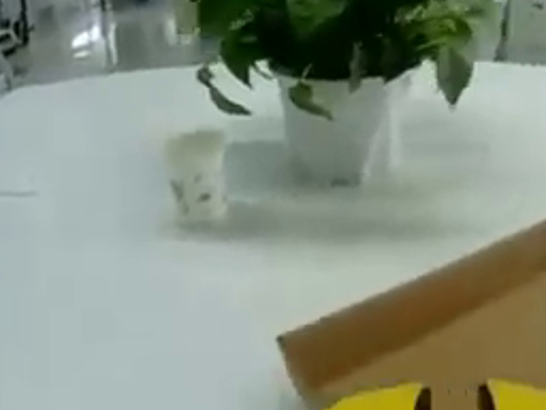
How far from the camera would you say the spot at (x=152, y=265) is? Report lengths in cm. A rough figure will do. 44 cm
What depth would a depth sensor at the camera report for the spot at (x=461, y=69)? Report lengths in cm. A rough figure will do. 35 cm
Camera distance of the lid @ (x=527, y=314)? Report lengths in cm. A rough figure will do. 25 cm
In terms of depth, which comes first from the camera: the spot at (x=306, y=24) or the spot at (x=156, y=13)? The spot at (x=306, y=24)
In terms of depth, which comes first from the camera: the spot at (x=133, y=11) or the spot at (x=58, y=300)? The spot at (x=58, y=300)
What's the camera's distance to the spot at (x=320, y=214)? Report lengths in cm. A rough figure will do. 47 cm
